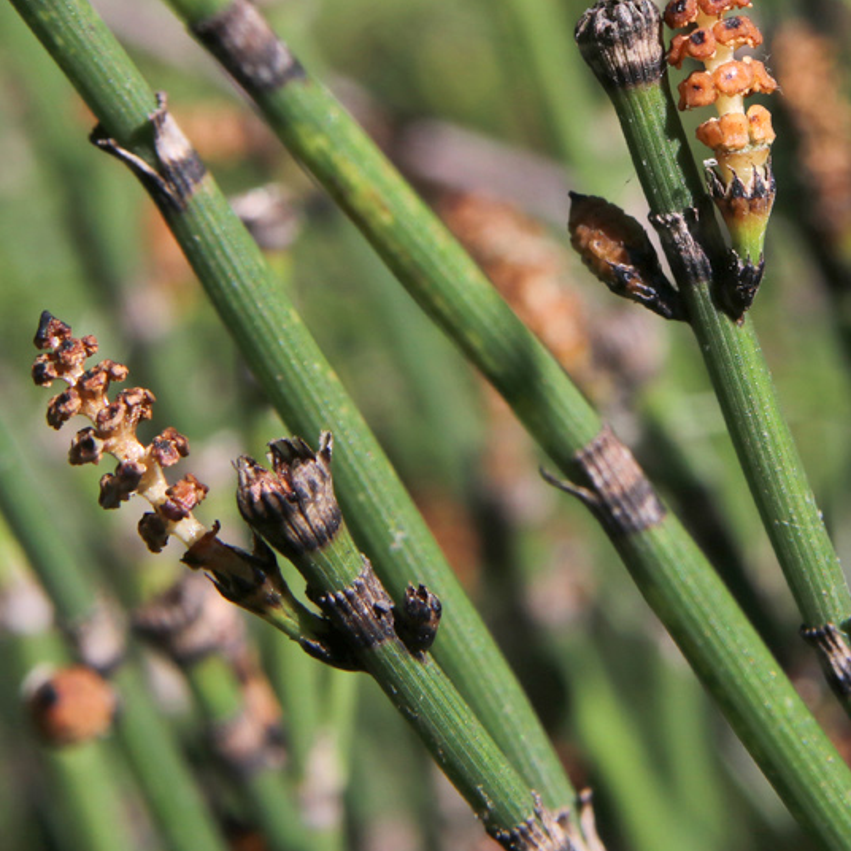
(1) Range to point (x=294, y=486)?
Solution: It's roughly 16.5 centimetres from the lens.
(2) Tell me the distance from the camera to the orange sporangia seen at (x=726, y=91).
Solution: Roughly 16.5 centimetres.
(3) What's the camera's distance to the dried brown cone seen at (x=119, y=438)?
Solution: It's roughly 17.1 centimetres from the lens.
(4) What's the camera depth reading for the shadowed stem seen at (x=775, y=451)?
Solution: Close to 17.3 centimetres.
(5) What depth would a depth sensor at the camera report for point (x=297, y=543)?
Solution: Approximately 16.6 centimetres.
(6) In this picture, how far from the camera is point (x=443, y=284)?
Solution: Around 17.9 centimetres.
(7) depth of point (x=296, y=553)
Solution: 16.7 centimetres, roughly.
